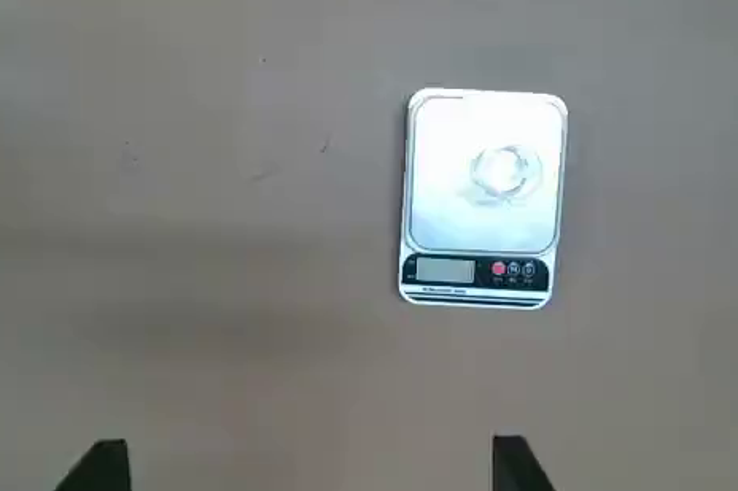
In the tool frame, the scale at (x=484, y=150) is offset from the fingertips by 12.9 cm right, 7.5 cm up and 41.9 cm forward.
